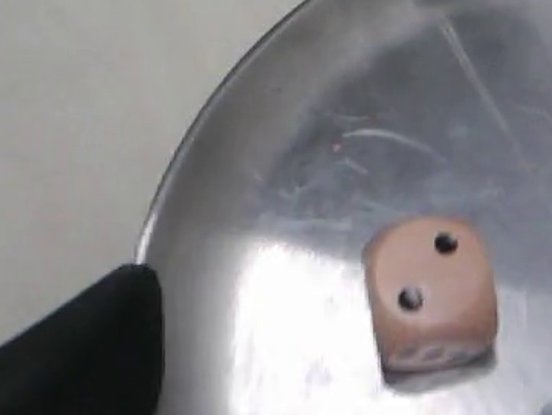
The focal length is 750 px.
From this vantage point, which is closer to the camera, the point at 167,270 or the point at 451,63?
the point at 167,270

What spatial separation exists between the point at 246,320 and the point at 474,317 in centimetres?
6.1

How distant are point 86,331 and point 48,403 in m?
0.017

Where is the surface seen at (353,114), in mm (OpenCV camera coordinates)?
(24, -29, 235)

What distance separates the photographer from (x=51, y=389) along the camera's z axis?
82 mm

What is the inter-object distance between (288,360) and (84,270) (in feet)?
0.220

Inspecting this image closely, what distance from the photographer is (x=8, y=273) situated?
0.234 metres

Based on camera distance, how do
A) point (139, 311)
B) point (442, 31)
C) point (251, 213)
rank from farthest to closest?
1. point (442, 31)
2. point (251, 213)
3. point (139, 311)

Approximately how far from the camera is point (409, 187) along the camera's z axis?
0.223 m

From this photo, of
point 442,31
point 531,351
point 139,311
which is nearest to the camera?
point 139,311

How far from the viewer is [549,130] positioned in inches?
8.85

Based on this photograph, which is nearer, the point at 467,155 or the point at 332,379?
the point at 332,379

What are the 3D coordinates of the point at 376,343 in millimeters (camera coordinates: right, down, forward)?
(27, 36, 200)

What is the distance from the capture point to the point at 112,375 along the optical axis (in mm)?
94

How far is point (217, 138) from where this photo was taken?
0.734 feet

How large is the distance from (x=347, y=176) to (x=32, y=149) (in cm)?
10.2

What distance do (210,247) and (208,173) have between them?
0.071ft

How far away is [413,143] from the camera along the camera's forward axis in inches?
9.04

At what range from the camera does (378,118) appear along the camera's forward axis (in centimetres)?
23.4

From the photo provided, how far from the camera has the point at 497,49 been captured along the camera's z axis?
9.39 inches

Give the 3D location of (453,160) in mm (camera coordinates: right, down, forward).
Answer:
(54, -14, 225)

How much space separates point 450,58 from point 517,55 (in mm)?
22

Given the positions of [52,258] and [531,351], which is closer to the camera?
[531,351]
